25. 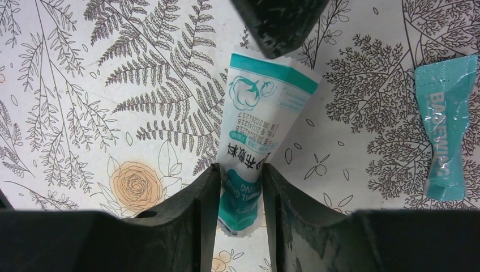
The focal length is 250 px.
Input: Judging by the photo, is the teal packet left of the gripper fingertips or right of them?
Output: right
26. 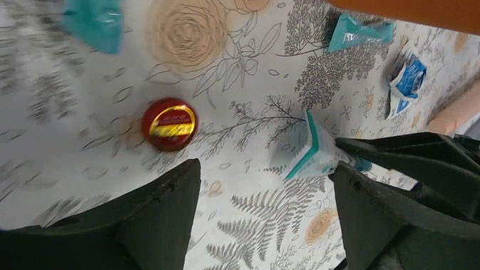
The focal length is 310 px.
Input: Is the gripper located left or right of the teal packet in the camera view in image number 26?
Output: right
